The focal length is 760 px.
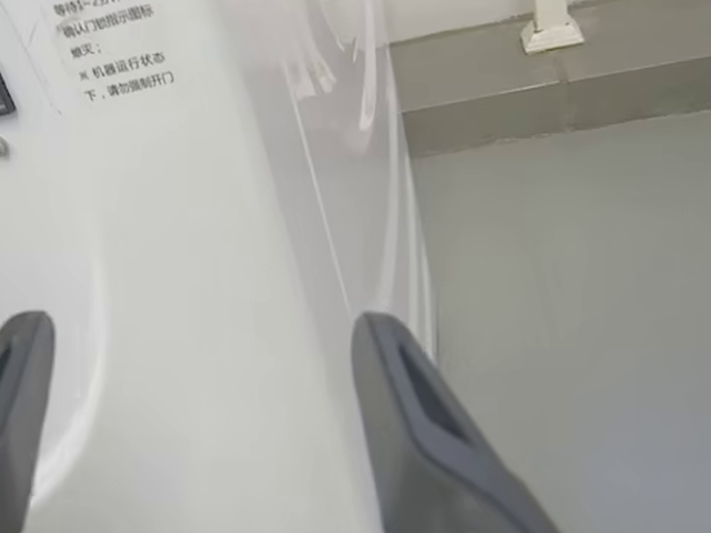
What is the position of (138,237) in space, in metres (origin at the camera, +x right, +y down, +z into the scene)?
(-0.069, -0.009, 0.237)

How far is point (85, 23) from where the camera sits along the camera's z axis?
0.637 ft

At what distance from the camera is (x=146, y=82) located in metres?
0.204

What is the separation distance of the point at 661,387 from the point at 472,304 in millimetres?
176

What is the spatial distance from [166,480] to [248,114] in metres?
0.176

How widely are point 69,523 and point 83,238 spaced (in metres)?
0.166

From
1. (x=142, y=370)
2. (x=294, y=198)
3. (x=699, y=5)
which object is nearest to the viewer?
(x=294, y=198)

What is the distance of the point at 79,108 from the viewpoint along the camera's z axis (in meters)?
0.210

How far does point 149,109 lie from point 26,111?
5.4 centimetres

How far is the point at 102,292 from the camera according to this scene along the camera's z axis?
0.841 ft

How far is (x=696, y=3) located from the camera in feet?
3.268

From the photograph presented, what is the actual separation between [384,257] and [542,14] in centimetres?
62.8

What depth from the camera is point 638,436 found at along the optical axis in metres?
0.623

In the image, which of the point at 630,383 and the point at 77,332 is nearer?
the point at 77,332

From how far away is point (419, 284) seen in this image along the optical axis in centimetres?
63.8

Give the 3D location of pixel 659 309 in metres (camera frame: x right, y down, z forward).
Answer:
(0.250, 0.034, 0.717)

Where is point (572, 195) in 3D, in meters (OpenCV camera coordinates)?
(0.222, -0.076, 0.867)

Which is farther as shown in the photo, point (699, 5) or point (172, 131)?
point (699, 5)

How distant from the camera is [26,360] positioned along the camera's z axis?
0.093m

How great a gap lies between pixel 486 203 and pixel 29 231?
67.9 centimetres

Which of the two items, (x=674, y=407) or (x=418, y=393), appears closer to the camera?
(x=418, y=393)

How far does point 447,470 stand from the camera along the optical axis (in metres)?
0.082

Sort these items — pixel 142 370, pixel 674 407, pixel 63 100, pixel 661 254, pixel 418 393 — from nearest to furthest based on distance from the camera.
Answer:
1. pixel 418 393
2. pixel 63 100
3. pixel 142 370
4. pixel 674 407
5. pixel 661 254
